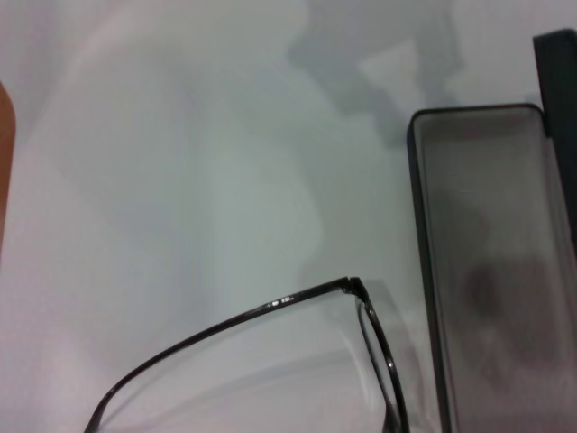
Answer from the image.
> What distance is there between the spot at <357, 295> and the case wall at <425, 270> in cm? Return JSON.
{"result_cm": 3.4}
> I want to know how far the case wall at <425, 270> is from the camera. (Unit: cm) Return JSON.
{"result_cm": 25.5}
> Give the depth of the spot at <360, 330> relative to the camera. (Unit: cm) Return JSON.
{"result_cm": 25.6}
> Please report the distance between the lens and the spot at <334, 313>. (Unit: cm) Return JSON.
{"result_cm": 25.8}
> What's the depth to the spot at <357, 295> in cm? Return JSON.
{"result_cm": 26.0}
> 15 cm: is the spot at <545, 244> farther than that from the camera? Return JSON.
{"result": true}
